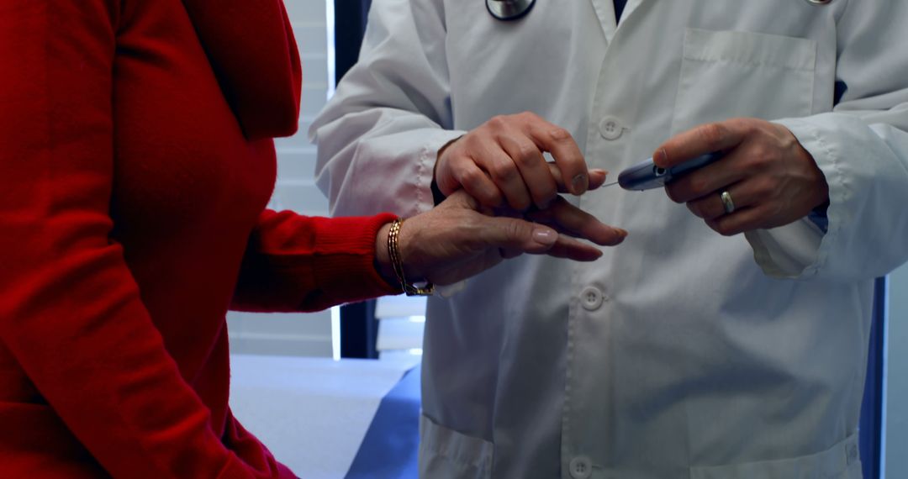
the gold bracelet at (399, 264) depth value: 87.0 cm
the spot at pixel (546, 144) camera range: 83.7 cm
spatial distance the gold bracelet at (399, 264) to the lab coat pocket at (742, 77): 32.6 cm
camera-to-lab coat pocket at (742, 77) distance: 94.0 cm
